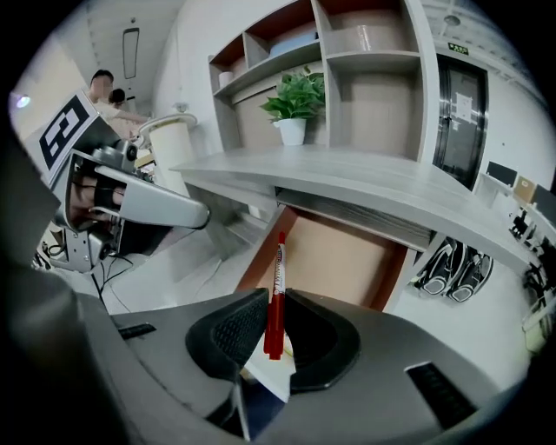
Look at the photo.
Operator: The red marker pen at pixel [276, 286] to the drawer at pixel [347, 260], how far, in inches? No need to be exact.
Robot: 5
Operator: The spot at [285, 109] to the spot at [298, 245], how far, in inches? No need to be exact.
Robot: 18
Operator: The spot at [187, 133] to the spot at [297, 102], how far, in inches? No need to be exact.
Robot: 34
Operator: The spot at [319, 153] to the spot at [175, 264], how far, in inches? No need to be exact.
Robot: 42
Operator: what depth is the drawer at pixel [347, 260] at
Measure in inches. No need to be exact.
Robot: 7
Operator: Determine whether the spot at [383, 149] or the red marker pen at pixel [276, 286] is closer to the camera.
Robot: red marker pen at pixel [276, 286]
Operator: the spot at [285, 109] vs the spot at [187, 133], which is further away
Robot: spot at [187, 133]
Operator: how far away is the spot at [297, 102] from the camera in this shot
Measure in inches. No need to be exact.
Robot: 14
